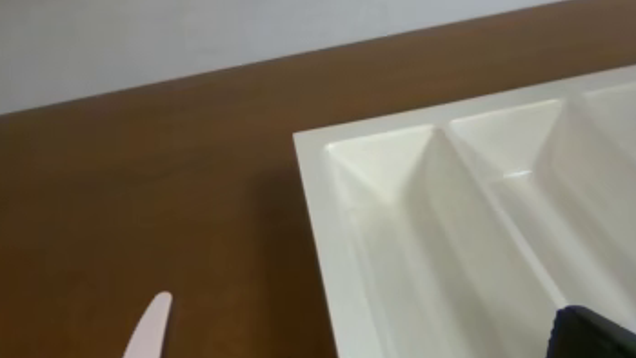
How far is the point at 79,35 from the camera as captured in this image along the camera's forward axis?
574 mm

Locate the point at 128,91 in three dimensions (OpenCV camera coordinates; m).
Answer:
(-0.201, -0.092, 0.605)

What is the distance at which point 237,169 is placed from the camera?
0.45 meters

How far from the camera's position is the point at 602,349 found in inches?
3.39

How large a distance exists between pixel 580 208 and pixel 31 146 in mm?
461

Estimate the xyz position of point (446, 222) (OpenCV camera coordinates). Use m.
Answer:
(0.076, 0.025, 0.362)

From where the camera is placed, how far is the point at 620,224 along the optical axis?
33.7 centimetres

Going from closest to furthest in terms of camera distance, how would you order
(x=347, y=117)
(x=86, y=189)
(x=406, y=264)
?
1. (x=406, y=264)
2. (x=86, y=189)
3. (x=347, y=117)

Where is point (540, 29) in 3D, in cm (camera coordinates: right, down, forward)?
(21.3, -14.4, 57.5)

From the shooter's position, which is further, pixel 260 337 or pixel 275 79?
pixel 275 79

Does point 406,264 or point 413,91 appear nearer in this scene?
point 406,264

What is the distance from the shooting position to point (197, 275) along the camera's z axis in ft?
1.20

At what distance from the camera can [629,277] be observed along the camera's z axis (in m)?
0.32

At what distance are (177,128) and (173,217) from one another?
0.13 meters

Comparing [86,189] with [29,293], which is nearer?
[29,293]

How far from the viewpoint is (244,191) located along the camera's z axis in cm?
43.0

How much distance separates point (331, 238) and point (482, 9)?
413mm

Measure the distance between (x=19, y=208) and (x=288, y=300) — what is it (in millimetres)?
253

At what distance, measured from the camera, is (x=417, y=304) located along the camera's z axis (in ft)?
1.06

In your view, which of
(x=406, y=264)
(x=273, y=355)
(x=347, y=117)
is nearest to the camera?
(x=273, y=355)

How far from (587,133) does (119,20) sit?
1.436 feet

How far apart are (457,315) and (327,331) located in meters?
0.07

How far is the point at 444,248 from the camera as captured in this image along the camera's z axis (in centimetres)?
35.4
